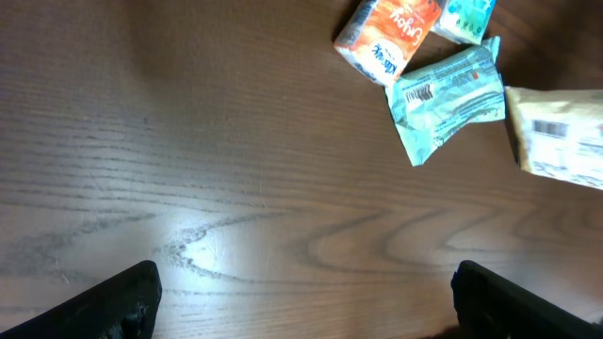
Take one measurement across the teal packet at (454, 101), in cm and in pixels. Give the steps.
Physical size ≈ 10.3 cm
Edge pixels: (395, 126), (501, 82)
Size in the image = √((501 − 395)² + (126 − 82)²) = 115 px
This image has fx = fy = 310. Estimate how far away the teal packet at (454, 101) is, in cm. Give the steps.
Depth = focal length × physical size ÷ size in the image = 310 × 10.3 ÷ 115 = 27.8 cm
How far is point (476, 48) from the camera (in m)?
0.269
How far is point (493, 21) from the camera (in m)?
0.294
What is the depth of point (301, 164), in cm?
26.3
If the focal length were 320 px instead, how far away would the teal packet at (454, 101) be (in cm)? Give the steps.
Depth = focal length × physical size ÷ size in the image = 320 × 10.3 ÷ 115 = 28.7 cm
